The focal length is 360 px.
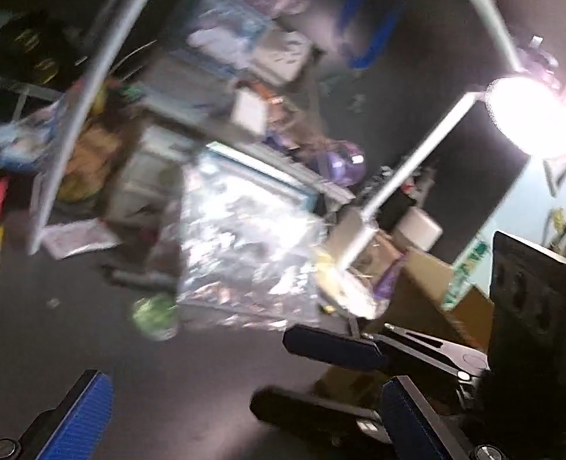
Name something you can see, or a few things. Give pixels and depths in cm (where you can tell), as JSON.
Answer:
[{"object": "dark desk", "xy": [125, 405], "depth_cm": 21.1}, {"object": "cardboard box", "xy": [437, 300]}, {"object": "lit desk lamp", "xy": [531, 118], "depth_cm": 46.1}]

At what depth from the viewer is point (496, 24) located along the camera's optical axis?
0.408 metres

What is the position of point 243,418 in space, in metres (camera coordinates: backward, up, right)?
(-0.269, -0.154, -0.030)

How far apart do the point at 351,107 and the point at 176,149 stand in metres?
0.412

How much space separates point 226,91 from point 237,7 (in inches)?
4.01

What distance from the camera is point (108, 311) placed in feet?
0.912

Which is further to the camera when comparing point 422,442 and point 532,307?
point 532,307

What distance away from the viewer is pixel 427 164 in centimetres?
79.7

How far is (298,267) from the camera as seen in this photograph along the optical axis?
46.7cm

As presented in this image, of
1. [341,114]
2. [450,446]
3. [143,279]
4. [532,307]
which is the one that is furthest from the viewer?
[341,114]

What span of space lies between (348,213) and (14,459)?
0.617 metres

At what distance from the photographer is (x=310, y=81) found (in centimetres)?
60.8

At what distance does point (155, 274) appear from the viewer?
34.7 cm

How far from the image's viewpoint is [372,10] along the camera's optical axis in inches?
22.34

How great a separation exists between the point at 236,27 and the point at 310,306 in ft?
1.171

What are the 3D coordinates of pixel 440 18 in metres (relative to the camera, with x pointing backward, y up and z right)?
(-0.509, 0.373, 0.280)

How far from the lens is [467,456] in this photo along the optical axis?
67 millimetres

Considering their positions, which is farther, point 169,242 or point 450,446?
point 169,242
